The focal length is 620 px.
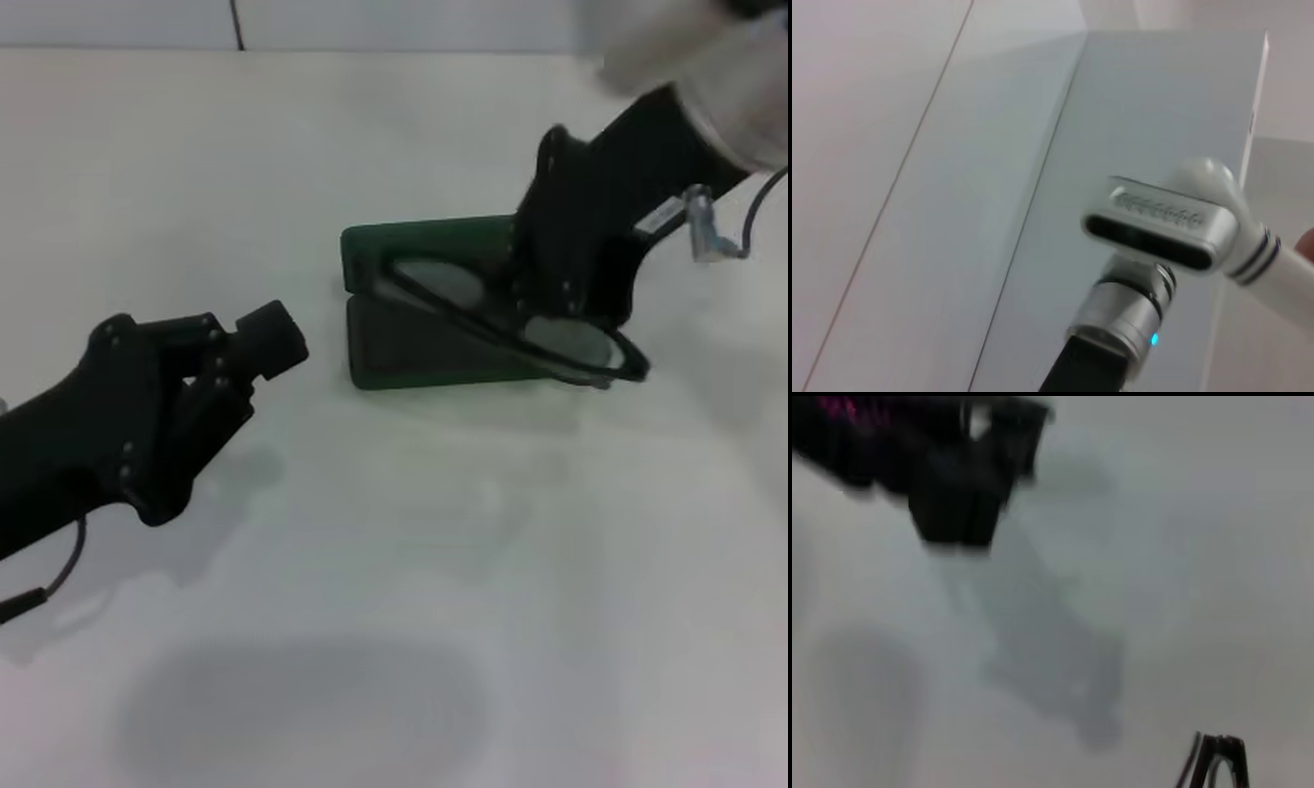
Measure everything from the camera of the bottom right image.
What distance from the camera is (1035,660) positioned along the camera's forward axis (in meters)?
0.41

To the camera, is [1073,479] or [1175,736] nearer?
[1175,736]

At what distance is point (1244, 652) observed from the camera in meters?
0.43

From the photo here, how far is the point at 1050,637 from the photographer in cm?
42.6

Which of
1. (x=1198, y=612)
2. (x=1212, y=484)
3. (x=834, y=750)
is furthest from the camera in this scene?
(x=1212, y=484)

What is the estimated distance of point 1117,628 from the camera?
43.6 cm

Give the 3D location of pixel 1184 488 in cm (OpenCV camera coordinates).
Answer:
(11.0, -8.6, 52.4)

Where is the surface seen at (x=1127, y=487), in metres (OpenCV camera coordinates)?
(0.061, -0.086, 0.517)

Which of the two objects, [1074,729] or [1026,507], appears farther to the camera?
[1026,507]

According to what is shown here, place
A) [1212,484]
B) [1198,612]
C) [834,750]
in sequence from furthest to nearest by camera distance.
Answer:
[1212,484] > [1198,612] > [834,750]

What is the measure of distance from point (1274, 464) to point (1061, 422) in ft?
0.63

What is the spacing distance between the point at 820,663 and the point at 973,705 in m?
0.10

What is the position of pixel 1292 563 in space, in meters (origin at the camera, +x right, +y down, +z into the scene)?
(0.186, -0.022, 0.487)

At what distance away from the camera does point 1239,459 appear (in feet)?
1.82

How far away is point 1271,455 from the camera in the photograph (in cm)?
56.3

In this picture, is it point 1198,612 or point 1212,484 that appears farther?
point 1212,484

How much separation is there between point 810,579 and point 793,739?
11.5 centimetres

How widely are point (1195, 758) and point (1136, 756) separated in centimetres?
3.8

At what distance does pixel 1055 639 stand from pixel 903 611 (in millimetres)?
105

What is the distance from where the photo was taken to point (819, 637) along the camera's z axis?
15.88 inches

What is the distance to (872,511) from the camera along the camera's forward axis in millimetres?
472

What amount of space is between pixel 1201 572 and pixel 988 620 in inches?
6.49

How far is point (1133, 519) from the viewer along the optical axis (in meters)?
0.50
